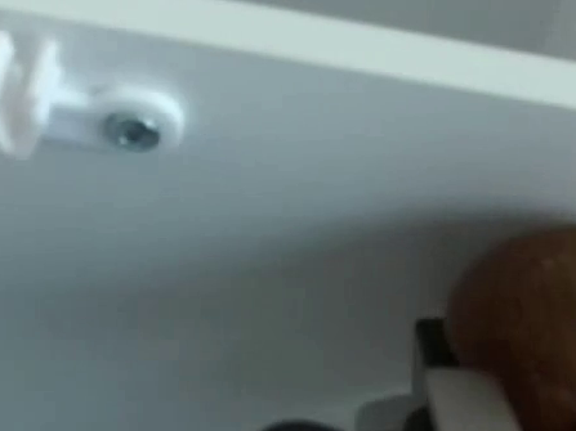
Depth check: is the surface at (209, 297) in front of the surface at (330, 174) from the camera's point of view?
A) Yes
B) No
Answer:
B
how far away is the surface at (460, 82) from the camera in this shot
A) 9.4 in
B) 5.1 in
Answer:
B
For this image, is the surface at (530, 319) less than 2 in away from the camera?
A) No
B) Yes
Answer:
A
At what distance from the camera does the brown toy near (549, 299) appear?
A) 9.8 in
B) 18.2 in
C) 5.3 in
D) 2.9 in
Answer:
C
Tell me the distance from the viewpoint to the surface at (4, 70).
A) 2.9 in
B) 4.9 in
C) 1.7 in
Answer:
B
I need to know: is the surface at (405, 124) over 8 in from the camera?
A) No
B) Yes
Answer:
A
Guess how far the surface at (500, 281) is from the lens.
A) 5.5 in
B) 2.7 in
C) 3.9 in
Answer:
A
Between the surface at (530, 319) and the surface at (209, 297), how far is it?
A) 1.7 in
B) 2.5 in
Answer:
B
